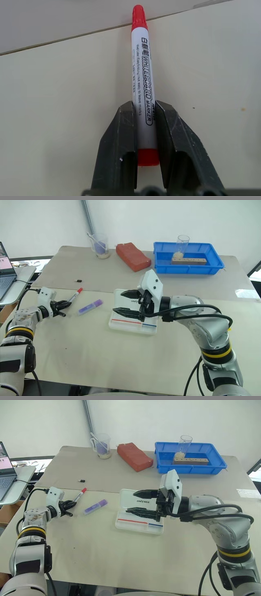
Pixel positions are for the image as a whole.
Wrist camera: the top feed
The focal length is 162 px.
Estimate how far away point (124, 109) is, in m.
0.082
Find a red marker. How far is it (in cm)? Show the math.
Position in the image: (142, 85)
Edge pixels: (132, 86), (153, 84)
Size in the image = sqrt((153 - 132)**2 + (86 - 84)**2) = 21 px
Physical size ~ 1.3 cm
Depth = focal length * physical size / size in the image = 162 * 1.3 / 21 = 10.0 cm
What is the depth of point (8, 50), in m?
0.137
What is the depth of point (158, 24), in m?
0.141
